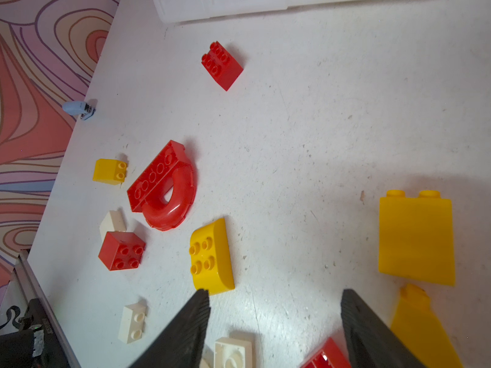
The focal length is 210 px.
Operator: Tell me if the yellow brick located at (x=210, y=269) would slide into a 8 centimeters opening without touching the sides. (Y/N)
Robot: Y.
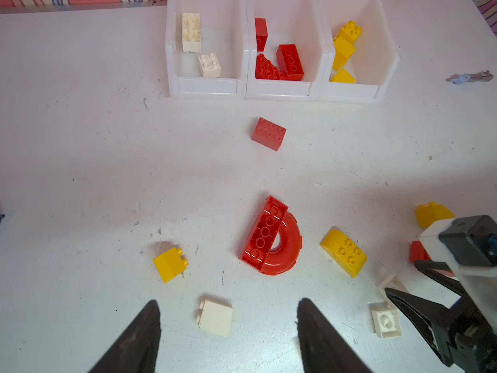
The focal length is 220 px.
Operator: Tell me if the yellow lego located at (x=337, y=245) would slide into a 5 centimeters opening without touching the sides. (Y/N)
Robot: Y.
